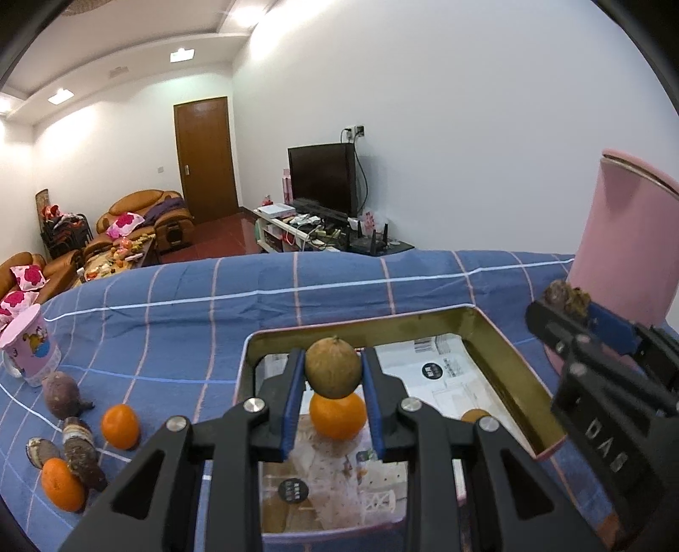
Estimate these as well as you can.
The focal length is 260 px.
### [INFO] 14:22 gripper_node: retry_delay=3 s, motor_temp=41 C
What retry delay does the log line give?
The retry delay is 3 s.

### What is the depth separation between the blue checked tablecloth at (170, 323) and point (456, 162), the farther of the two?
28.1 inches

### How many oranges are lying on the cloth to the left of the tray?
There are two oranges on the cloth to the left of the tray.

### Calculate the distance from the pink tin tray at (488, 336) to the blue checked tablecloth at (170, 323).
12.4 inches

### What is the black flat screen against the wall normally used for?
It is normally used for watching programmes and videos.

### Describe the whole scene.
A black gripper holds a round brownish-green object above a tray with a pink rim and a gold-coloured inside, on a blue checked cloth. Oranges, some brown and purple items and pink containers are also on the cloth. Behind is a living room with brown armchairs, a screen on a cluttered stand and a brown door.

